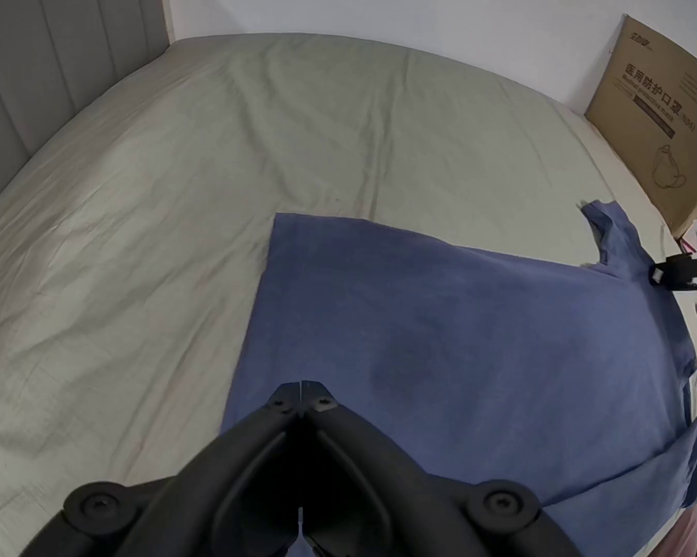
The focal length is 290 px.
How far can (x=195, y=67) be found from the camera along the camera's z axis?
0.447 meters

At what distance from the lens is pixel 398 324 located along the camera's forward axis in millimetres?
219

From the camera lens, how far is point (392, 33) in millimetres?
677

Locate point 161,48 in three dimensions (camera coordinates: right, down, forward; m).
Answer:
(-0.498, -0.656, 0.538)

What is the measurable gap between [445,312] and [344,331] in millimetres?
85

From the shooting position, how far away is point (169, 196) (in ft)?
0.816

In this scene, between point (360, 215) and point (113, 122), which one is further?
point (113, 122)

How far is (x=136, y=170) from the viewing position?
0.861 feet

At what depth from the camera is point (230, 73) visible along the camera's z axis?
16.91 inches

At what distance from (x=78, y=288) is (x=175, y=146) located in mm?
209

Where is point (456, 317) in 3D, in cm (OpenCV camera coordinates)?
(8.8, 3.1, 23.1)

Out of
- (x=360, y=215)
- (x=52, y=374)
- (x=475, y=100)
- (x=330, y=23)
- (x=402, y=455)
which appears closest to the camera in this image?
(x=402, y=455)

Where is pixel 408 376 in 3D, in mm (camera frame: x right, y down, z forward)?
(43, 68, 200)

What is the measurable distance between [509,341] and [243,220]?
0.256 m

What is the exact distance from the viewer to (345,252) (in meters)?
0.243

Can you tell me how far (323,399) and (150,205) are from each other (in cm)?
26.1

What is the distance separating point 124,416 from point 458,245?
311mm

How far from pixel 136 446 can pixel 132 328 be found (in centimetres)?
8.8

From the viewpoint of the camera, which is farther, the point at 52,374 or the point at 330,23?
the point at 330,23

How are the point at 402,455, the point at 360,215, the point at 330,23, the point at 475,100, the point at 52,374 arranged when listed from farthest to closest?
the point at 330,23
the point at 475,100
the point at 360,215
the point at 52,374
the point at 402,455

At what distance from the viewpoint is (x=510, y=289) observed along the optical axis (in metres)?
0.260

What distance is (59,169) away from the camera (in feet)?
0.815
